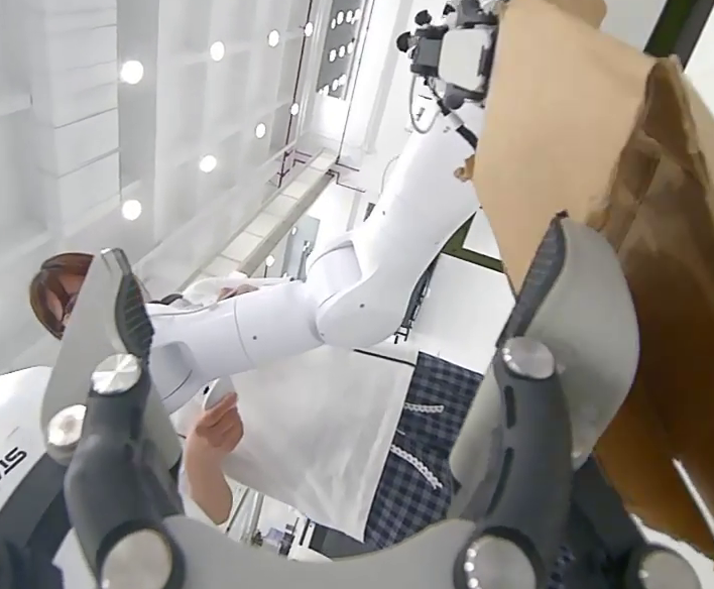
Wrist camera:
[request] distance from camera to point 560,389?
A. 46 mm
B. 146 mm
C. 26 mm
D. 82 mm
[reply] D
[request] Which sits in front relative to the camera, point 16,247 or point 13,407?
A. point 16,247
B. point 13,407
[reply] B
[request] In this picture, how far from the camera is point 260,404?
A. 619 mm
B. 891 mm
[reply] B
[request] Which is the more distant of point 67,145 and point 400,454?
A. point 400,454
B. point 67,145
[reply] B
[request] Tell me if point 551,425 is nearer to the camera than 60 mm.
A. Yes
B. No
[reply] B
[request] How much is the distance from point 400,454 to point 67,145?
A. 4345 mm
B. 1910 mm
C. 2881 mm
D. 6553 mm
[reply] A
